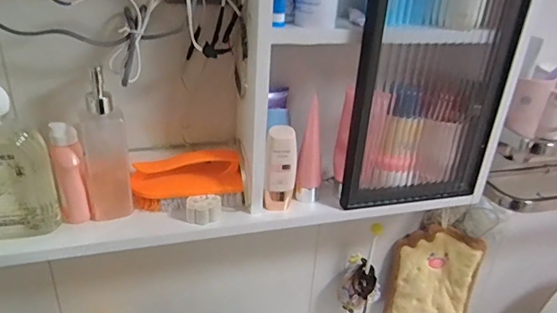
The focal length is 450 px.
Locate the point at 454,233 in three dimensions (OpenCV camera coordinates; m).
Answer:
(0.299, 0.130, 0.753)

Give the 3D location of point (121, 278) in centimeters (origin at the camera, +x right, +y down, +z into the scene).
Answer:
(-24.7, 19.2, 69.8)

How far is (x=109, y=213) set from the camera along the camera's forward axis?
0.534 metres

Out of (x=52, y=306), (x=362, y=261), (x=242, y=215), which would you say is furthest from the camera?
(x=362, y=261)

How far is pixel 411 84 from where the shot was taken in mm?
555

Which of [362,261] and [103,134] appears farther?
[362,261]

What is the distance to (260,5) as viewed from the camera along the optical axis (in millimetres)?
460

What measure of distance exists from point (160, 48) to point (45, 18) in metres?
0.122

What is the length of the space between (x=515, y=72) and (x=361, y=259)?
0.376m

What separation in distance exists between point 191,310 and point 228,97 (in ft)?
1.318

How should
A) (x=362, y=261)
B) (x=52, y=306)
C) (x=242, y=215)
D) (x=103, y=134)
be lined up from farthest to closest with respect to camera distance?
(x=362, y=261) → (x=52, y=306) → (x=242, y=215) → (x=103, y=134)

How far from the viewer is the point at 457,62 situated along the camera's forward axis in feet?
1.849

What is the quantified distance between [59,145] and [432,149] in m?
0.461

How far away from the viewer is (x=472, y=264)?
2.464ft

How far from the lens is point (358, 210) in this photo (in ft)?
1.911

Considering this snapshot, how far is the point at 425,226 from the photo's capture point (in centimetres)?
78.6

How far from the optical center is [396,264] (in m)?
0.791

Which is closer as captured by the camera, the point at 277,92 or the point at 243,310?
the point at 277,92

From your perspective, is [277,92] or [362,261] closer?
[277,92]

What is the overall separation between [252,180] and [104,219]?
0.596ft

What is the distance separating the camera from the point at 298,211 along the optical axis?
57.9cm

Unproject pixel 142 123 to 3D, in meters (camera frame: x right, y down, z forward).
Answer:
(-0.171, -0.042, 0.566)

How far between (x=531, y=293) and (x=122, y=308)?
36.62 inches
